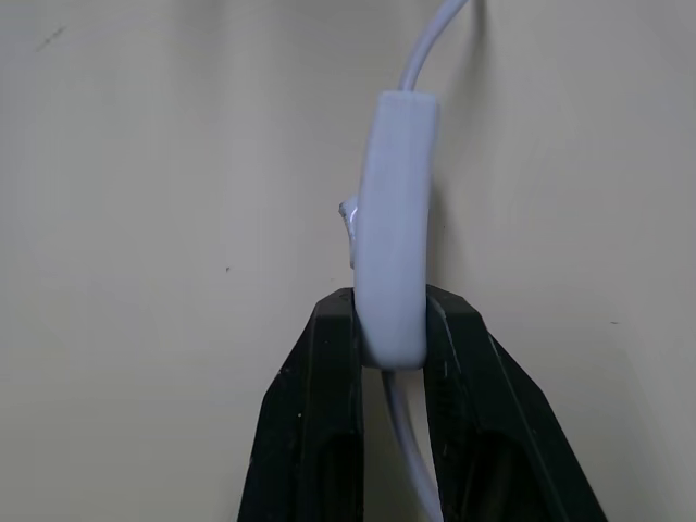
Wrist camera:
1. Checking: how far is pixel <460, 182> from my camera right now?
12.6 cm
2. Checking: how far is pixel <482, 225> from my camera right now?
12.0 cm
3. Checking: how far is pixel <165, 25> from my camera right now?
16.3 cm
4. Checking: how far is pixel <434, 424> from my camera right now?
7.4 cm
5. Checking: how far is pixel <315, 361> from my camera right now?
6.8 cm
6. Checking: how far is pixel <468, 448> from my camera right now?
6.3 cm
